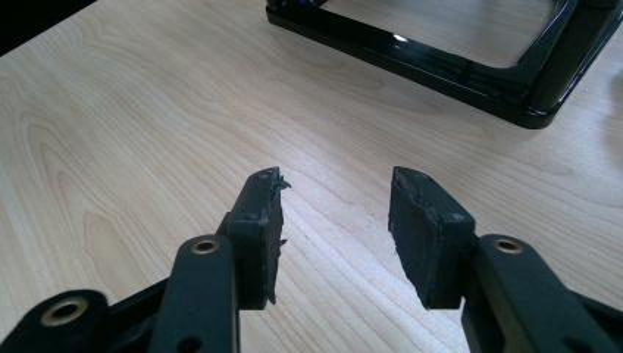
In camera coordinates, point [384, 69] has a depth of 10.2 in.
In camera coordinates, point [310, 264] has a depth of 7.2 in.
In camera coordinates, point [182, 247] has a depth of 2.7 in.
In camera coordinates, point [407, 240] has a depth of 3.5 in.
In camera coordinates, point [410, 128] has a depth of 8.8 in.
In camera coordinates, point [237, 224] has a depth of 2.9 in.
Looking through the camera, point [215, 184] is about 9.0 in away.
